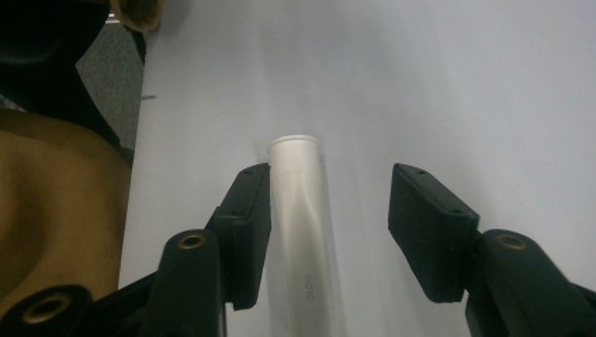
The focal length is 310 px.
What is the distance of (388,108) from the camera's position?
0.182 metres

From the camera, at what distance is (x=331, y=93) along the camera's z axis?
18.4 cm

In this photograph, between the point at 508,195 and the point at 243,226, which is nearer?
the point at 243,226

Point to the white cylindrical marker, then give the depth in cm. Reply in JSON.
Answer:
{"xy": [304, 225], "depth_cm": 13.6}

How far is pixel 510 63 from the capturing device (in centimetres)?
19.7

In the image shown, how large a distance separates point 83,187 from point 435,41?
24.6 cm

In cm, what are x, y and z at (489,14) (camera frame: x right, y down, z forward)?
(13.3, -10.7, 21.1)

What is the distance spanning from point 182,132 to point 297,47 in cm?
9.0

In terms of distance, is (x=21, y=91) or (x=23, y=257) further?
(x=21, y=91)

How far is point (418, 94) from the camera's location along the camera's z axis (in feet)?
0.612

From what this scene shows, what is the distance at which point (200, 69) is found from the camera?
0.613 feet

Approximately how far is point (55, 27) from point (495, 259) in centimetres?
25.8

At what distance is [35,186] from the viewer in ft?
0.588

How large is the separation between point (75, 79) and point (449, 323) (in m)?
0.370

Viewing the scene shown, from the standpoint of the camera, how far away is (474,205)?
0.163 meters

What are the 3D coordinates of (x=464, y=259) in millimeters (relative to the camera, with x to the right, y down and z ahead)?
(40, 22, 72)

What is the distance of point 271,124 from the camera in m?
0.176

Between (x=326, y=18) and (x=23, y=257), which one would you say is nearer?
(x=23, y=257)
